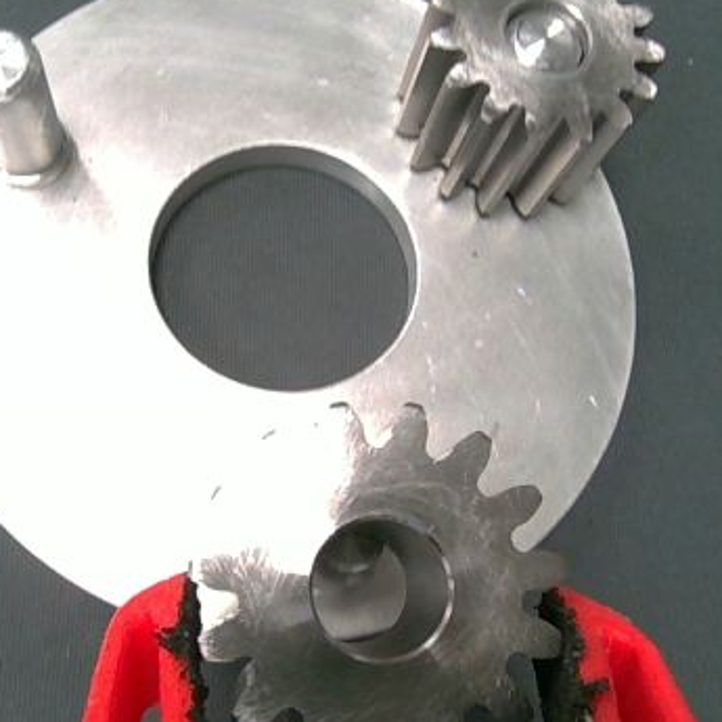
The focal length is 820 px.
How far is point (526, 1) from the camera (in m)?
0.135
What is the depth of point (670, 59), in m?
0.178
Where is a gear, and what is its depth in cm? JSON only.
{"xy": [528, 80], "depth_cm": 13.1}
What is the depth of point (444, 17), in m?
0.134
